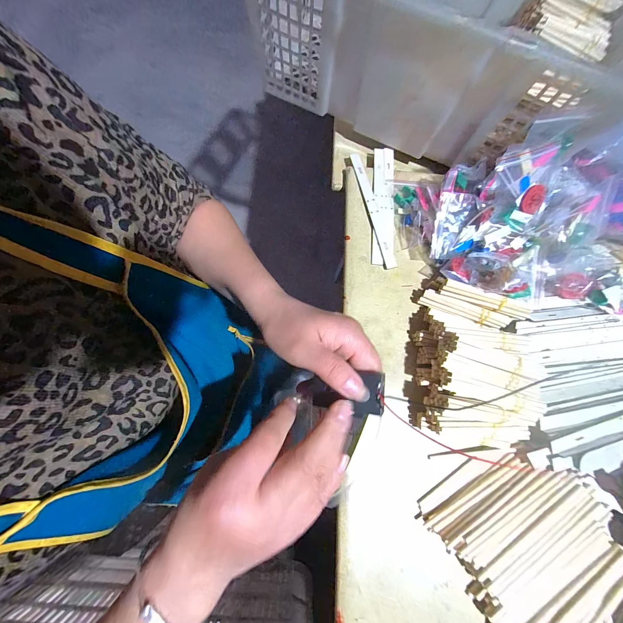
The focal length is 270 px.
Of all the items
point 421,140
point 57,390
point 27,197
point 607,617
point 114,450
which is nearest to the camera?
point 27,197

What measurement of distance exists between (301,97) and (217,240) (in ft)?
0.930

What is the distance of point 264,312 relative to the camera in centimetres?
23.8

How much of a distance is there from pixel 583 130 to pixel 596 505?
1.343ft

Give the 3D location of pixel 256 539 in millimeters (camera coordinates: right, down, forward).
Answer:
(-34, 143, 167)

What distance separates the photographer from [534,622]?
258 mm

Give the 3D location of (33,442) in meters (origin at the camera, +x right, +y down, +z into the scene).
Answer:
(-0.179, 0.085, 0.171)

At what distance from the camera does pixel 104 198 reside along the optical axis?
0.189 m

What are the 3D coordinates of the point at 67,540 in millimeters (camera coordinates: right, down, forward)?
(-198, 186, 215)

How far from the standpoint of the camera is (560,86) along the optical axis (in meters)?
0.275

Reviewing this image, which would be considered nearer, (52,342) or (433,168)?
(52,342)

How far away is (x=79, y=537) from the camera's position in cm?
22.5

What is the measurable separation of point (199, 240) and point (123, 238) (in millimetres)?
93

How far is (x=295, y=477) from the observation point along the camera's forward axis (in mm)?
171

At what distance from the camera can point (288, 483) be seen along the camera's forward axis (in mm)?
169

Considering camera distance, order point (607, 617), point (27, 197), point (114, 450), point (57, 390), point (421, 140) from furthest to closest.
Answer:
point (421, 140), point (607, 617), point (114, 450), point (57, 390), point (27, 197)

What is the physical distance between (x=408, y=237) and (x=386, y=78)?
0.201 m

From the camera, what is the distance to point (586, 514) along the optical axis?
0.283 metres

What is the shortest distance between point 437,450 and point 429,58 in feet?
1.477

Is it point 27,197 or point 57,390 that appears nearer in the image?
point 27,197

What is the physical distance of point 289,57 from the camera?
35.6 cm

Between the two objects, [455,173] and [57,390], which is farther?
[455,173]

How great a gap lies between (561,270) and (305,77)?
0.430 m
